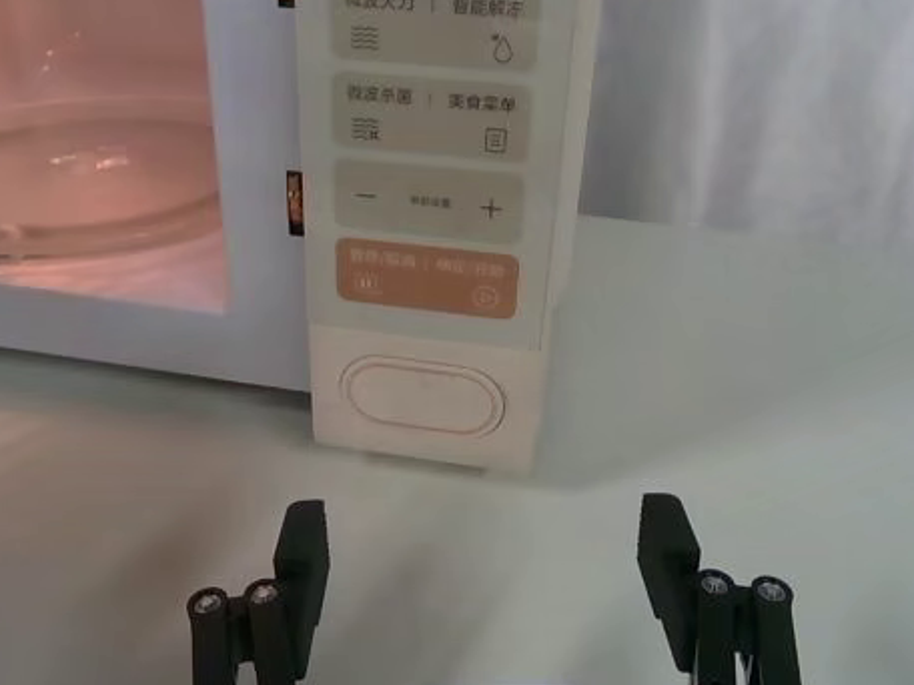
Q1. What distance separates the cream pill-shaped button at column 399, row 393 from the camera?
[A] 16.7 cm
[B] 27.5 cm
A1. B

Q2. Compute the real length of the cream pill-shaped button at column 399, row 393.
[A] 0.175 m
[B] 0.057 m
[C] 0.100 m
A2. B

